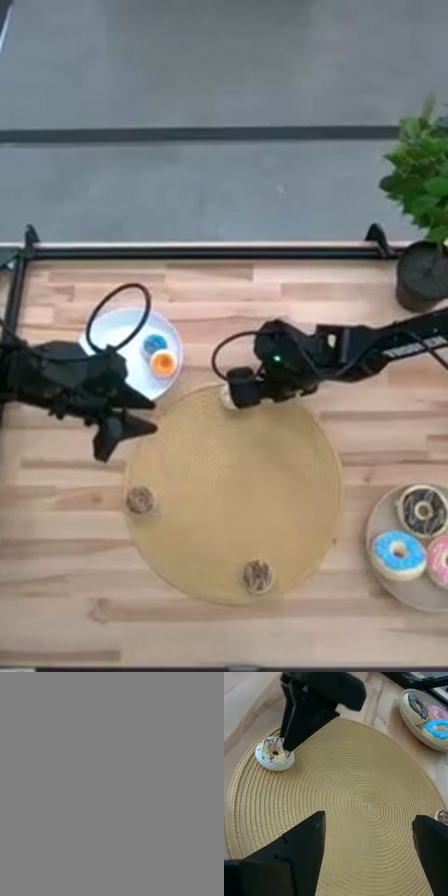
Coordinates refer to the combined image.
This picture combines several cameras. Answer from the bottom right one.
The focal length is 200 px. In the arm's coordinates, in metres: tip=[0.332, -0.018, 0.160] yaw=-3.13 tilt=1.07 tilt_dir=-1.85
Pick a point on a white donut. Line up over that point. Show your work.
White donut: pixel (275, 753)
Where the gripper would land: (297, 879)
Offset right in the picture: about -0.059 m
Offset up in the picture: about 0.140 m
Picture right, in the arm's axes = (cos(yaw), sin(yaw)) = (cos(-3.13), sin(-3.13)) = (-1.000, -0.012)
Picture up, in the arm's axes = (-sin(yaw), cos(yaw)) = (0.012, -1.000)
Move = offset right * picture right + offset up * picture up = -0.059 * (-1.000, -0.012) + 0.140 * (0.012, -1.000) = (0.061, -0.139) m
Target = tip + move = (0.332, -0.018) + (0.061, -0.139) = (0.393, -0.157) m
Length of the move = sqrt(0.061^2 + (-0.139)^2) = 0.152 m
Lined up already (within 0.02 m)? 0.152 >= 0.02, so no
